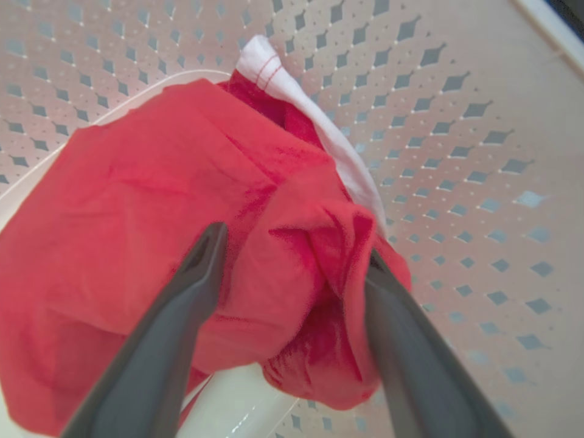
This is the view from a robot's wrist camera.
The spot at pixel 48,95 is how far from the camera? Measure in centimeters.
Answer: 13.3 cm
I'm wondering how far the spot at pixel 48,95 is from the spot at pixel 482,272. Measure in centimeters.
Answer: 20.4 cm
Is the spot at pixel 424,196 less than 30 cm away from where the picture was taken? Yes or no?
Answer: Yes
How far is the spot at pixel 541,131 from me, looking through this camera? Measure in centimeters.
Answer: 8.3 cm
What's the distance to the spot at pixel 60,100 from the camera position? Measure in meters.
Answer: 0.140 m
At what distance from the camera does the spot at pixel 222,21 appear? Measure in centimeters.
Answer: 13.1 cm
